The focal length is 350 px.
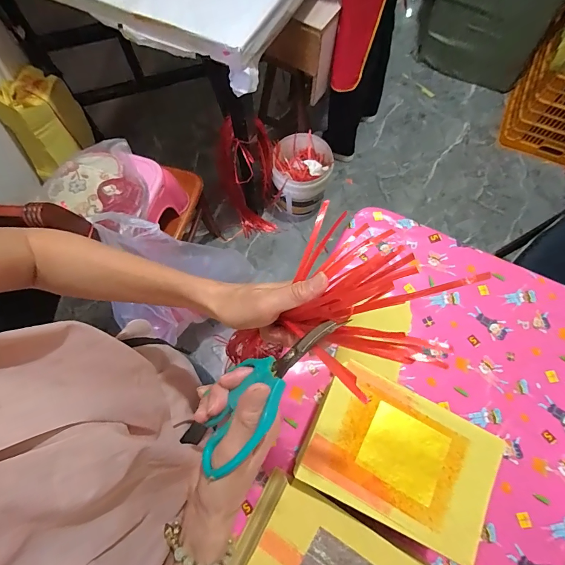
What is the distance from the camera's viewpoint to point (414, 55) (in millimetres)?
1796

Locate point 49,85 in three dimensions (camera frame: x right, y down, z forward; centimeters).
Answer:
(-82.5, -69.7, 122.8)

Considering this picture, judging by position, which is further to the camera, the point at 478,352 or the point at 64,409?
the point at 478,352

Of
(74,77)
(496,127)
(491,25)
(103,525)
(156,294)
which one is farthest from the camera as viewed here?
(496,127)

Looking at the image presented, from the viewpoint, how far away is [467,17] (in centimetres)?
155.4

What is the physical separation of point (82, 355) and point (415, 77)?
6.873 ft

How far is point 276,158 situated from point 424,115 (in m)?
0.86

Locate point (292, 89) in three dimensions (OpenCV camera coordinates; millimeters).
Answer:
(46, -895, 1608)

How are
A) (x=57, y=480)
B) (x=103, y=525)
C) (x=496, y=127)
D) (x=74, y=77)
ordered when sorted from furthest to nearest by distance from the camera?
(x=496, y=127)
(x=74, y=77)
(x=103, y=525)
(x=57, y=480)

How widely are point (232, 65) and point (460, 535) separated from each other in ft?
3.24

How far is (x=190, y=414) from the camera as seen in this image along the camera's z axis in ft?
1.52

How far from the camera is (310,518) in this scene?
0.46 m

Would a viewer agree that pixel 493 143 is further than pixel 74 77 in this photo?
Yes

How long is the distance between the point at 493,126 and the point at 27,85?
200.4cm

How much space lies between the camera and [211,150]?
153.1cm

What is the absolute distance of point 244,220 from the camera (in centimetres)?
153.0

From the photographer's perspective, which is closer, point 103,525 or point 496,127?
point 103,525

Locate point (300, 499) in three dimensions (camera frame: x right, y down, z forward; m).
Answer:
(0.024, 0.292, 0.467)

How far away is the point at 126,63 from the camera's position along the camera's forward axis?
1.34 m

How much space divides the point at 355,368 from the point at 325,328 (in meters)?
0.25

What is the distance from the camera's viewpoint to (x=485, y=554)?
55.3cm

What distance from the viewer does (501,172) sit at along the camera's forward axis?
1.63 metres

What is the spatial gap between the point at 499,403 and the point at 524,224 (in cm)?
124.3
